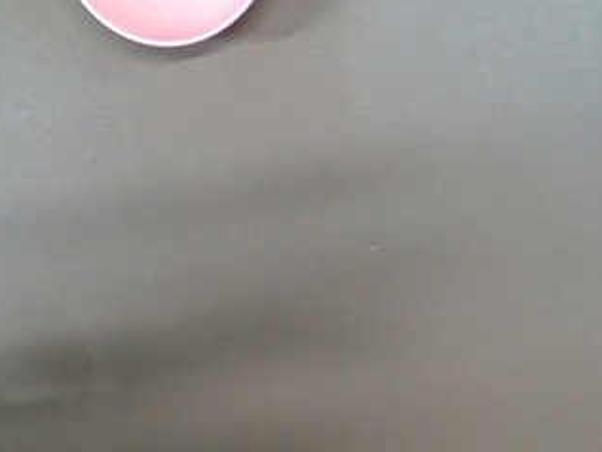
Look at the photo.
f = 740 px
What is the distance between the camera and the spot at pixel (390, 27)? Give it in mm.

468 millimeters.

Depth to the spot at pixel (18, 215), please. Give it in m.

0.544 meters.

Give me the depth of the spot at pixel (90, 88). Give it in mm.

514 millimeters.

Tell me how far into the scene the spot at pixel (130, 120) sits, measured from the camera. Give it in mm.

513 millimeters.

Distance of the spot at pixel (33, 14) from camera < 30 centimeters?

No.

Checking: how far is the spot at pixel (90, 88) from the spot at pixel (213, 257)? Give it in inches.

5.6 inches.

